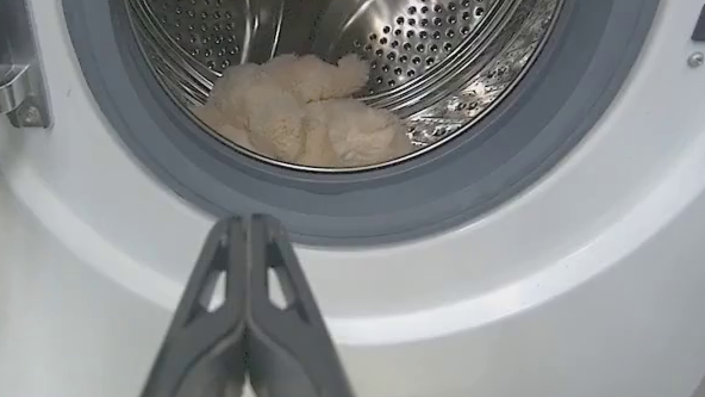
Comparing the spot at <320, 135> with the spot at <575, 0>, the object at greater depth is the spot at <320, 135>.
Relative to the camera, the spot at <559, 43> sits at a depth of 40.4 cm.
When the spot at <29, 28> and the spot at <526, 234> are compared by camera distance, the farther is the spot at <526, 234>.
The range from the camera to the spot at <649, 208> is 41.6 cm.
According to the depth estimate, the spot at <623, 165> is 40.7 cm from the camera.
